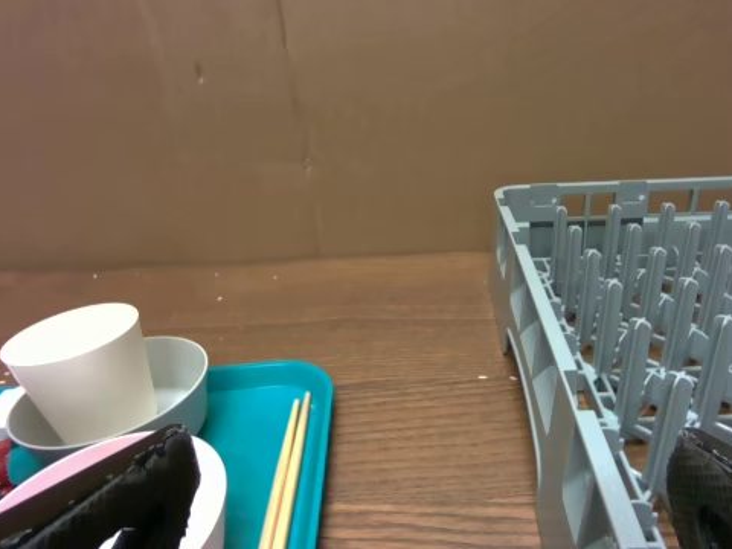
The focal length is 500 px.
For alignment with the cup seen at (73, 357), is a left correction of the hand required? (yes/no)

Yes

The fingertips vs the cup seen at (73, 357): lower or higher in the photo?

Lower

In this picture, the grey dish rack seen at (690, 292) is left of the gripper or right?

Right

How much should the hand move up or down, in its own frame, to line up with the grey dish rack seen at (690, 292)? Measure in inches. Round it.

3 inches down

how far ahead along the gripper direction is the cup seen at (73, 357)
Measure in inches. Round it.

About 7 inches

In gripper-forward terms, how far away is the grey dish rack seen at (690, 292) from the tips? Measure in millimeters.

About 235 millimeters

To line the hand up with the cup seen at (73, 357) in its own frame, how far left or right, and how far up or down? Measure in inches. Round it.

8 inches left, 4 inches down

